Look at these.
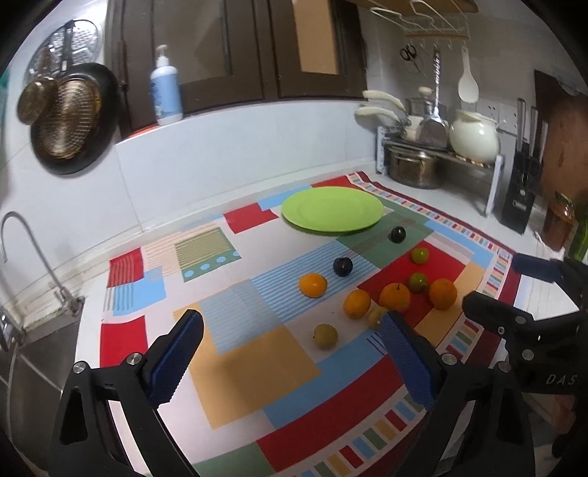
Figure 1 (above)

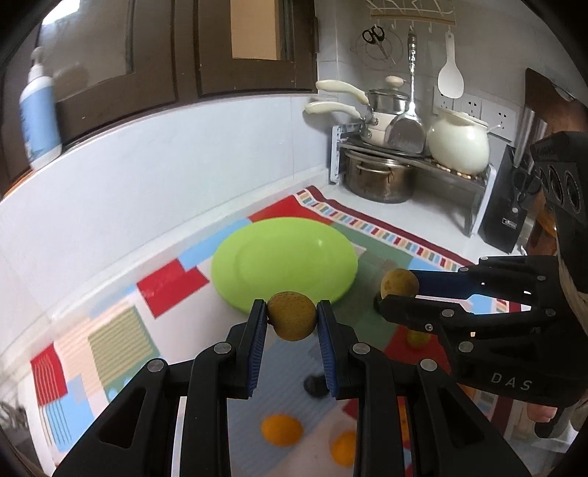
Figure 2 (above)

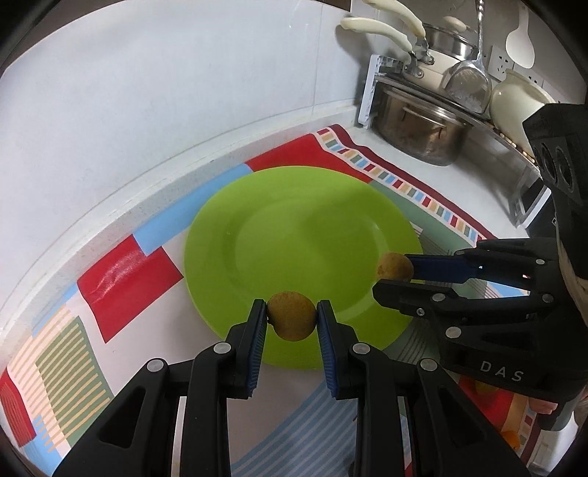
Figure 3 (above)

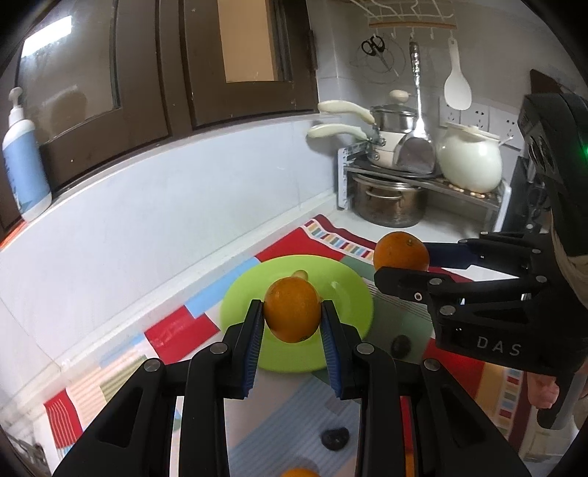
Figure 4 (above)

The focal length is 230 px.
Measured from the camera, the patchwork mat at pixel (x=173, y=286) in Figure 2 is 31 centimetres away.
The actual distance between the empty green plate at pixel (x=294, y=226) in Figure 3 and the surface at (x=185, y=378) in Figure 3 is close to 17 centimetres.
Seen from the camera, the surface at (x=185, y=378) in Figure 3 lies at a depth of 6 centimetres.
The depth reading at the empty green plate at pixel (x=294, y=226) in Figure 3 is 22 centimetres.
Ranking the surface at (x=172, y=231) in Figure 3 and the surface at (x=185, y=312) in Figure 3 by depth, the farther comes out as the surface at (x=172, y=231) in Figure 3.
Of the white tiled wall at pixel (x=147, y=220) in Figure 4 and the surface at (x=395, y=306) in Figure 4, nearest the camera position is the white tiled wall at pixel (x=147, y=220) in Figure 4.
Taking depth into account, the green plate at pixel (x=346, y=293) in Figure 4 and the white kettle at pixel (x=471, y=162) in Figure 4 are 34 centimetres apart.
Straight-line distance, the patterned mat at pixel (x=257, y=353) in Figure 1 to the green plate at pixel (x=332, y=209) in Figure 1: 35 centimetres.
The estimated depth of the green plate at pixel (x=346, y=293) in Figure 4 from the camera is 33 centimetres.
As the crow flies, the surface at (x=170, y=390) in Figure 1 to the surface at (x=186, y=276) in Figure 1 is 31 centimetres.
